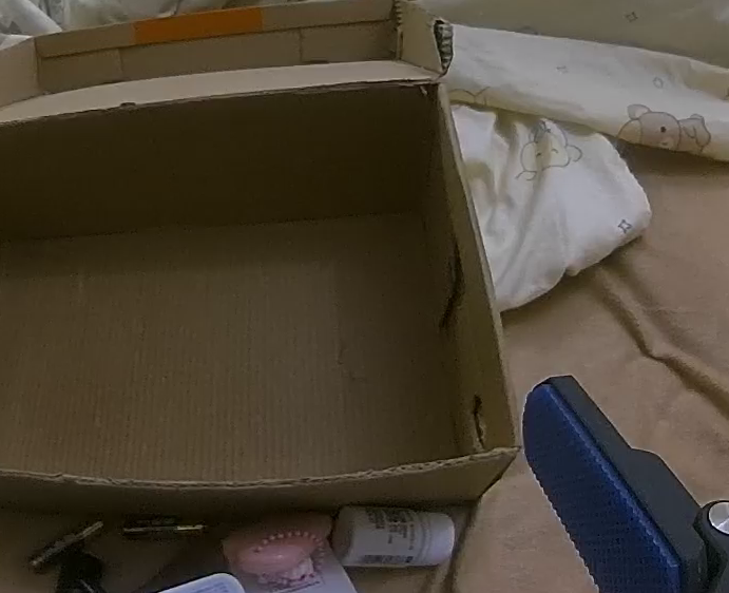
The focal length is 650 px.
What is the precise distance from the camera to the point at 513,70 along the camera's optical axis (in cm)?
44.2

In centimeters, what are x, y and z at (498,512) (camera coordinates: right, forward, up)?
(6.5, 29.1, -10.2)

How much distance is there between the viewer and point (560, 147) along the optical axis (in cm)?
41.1

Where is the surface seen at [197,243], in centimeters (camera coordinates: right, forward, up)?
(-10.1, 38.5, 3.2)

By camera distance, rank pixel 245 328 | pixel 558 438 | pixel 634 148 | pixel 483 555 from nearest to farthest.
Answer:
1. pixel 558 438
2. pixel 483 555
3. pixel 245 328
4. pixel 634 148

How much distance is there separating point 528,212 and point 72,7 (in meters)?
0.40

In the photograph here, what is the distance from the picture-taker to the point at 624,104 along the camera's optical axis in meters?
0.42

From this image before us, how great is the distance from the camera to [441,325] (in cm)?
34.8

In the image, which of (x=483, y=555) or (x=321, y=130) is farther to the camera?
(x=321, y=130)

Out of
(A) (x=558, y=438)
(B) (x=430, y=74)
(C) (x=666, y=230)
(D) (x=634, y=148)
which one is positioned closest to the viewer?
(A) (x=558, y=438)

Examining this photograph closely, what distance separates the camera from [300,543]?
24.5 cm

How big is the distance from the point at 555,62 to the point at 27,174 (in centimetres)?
37.3

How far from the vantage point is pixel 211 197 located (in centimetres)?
36.5

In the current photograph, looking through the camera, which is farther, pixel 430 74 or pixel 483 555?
pixel 430 74

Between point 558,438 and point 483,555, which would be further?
point 483,555

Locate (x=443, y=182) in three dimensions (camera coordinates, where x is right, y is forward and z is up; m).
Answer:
(0.039, 0.308, 0.054)

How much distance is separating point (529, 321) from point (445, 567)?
154mm

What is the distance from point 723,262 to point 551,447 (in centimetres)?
33.7

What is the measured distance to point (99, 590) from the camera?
264 millimetres

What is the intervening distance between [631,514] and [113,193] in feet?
1.11

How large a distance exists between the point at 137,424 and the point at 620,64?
1.386ft

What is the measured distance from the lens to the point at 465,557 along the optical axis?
274 mm

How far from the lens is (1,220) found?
0.36m
